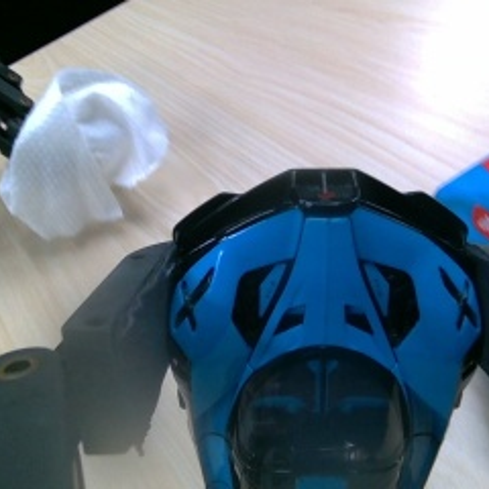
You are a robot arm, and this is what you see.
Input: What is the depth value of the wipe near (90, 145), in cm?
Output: Depth: 24.7 cm.
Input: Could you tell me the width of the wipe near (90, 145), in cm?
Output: 6.4 cm
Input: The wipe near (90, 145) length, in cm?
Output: around 10.3 cm
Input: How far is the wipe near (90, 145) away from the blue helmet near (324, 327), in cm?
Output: 21.8 cm or so.
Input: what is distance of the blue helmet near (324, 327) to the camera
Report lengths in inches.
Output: The blue helmet near (324, 327) sits about 2.9 in away.
